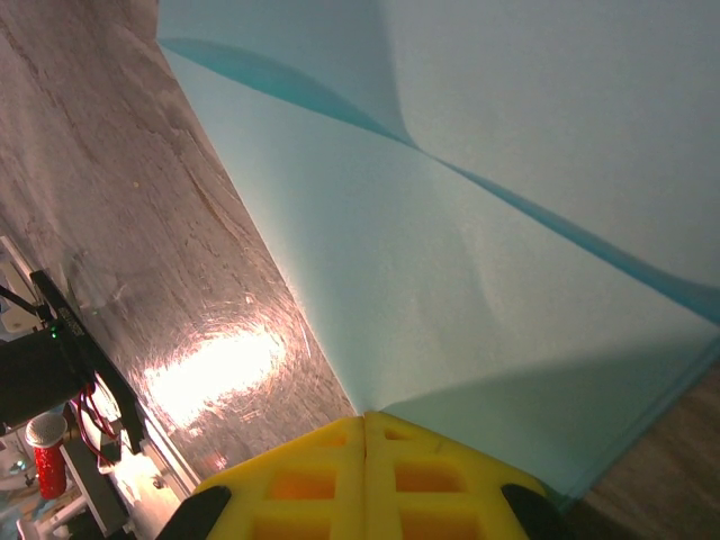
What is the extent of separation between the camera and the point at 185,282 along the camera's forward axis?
14.4cm

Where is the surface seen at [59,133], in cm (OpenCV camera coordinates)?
(-13.2, -6.0, 19.0)

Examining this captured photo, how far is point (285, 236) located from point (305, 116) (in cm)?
2.7

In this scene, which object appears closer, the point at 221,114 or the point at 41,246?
the point at 221,114

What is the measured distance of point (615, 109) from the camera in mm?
43

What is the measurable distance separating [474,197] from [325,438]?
0.168ft

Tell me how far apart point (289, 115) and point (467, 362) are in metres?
0.052

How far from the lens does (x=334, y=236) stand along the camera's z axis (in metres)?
0.080

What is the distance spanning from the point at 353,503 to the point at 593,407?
0.112 feet

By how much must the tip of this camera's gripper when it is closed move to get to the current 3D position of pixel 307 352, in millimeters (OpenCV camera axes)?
(-14, -16, 10)

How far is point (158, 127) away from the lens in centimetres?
11.7

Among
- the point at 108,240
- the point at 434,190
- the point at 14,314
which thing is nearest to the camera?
the point at 434,190

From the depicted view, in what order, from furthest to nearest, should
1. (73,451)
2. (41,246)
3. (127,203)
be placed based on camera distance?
(73,451)
(41,246)
(127,203)

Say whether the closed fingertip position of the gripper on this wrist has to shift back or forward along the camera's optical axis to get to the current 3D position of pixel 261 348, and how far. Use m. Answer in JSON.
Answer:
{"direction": "forward", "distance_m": 0.027}

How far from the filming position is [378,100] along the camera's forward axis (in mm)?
63

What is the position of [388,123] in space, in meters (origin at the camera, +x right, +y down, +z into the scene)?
(0.004, -0.021, 0.063)

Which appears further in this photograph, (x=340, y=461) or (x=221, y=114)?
(x=221, y=114)

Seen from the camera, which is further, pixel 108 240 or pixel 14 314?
pixel 14 314

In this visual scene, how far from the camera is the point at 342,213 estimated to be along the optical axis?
7.7 cm

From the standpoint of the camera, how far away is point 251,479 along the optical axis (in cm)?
6.6

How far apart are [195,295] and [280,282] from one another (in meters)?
0.055

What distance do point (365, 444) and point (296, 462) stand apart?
0.012 meters

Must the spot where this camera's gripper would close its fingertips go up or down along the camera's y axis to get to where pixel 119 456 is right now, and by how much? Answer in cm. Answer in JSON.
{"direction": "down", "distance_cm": 11.8}

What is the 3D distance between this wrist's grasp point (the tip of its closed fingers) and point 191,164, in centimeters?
7.8

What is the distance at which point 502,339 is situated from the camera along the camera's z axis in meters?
0.062

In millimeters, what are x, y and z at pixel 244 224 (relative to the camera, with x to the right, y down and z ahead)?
(-27, -11, 102)

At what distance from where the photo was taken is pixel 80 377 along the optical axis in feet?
1.126
